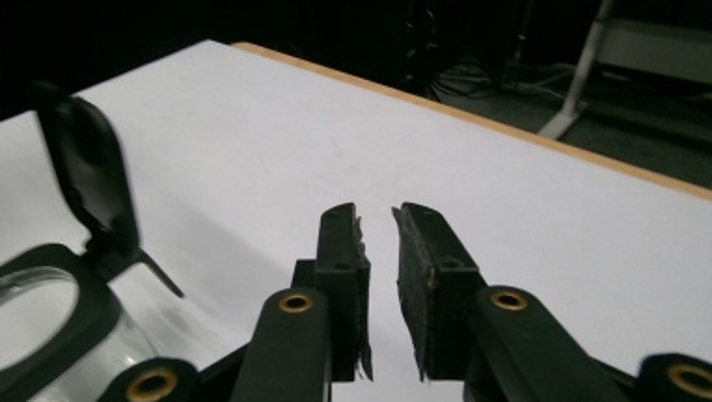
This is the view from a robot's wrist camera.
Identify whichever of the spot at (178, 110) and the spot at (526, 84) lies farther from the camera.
Probably the spot at (526, 84).
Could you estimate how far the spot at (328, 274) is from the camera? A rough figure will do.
7 centimetres.
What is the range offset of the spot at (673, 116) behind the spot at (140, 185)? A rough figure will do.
Roughly 129 centimetres farther from the camera.
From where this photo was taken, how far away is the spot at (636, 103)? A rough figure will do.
I'd estimate 174 centimetres.
